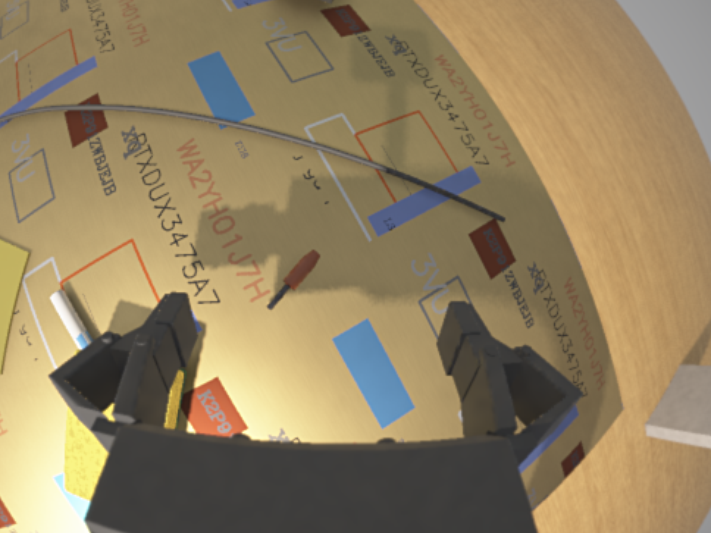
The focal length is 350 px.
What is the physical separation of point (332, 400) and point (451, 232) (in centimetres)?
13.7

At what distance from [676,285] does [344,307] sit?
2.675m

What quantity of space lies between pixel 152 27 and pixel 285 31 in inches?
4.39

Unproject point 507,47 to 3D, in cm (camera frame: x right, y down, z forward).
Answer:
(84.8, -116.6, 154.0)

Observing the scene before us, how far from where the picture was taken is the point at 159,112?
0.642ft

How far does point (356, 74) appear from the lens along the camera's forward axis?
0.241m

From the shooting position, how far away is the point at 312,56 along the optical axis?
9.23 inches

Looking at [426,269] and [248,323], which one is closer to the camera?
[248,323]

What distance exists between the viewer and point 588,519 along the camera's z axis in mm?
1301

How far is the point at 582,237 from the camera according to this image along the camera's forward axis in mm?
1456

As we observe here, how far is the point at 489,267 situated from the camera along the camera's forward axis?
9.67 inches

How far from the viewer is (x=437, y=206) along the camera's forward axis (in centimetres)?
24.1

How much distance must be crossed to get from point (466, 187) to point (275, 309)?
0.530ft

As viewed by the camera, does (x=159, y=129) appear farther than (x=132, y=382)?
Yes

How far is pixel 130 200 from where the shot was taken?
18.7 centimetres

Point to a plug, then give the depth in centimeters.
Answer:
(296, 276), 19.9 centimeters

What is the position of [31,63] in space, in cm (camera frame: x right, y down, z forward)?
(-26.9, -17.6, 17.2)

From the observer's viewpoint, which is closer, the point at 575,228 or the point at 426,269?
the point at 426,269

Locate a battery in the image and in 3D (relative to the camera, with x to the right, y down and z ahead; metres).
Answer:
(71, 319), at (-0.166, 0.032, 0.159)
